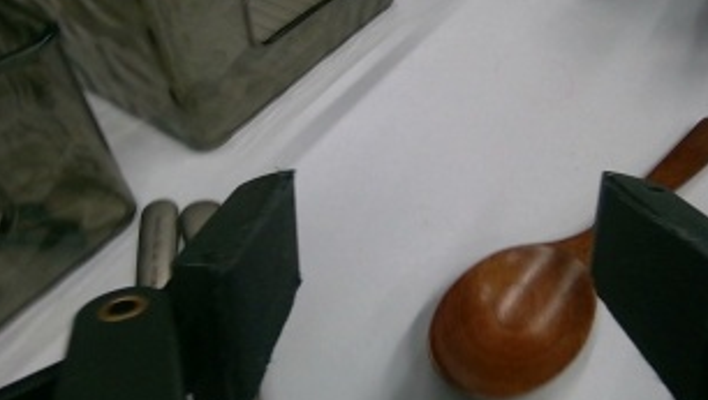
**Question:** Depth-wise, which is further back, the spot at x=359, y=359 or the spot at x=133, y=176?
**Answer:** I'd go with the spot at x=133, y=176.

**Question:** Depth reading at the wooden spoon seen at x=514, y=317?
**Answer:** It's roughly 0.156 meters from the lens.

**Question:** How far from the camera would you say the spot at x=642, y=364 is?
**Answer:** Estimated at 0.157 meters.

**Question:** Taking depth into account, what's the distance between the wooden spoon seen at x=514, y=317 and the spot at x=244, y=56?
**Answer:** That's roughly 0.138 meters.

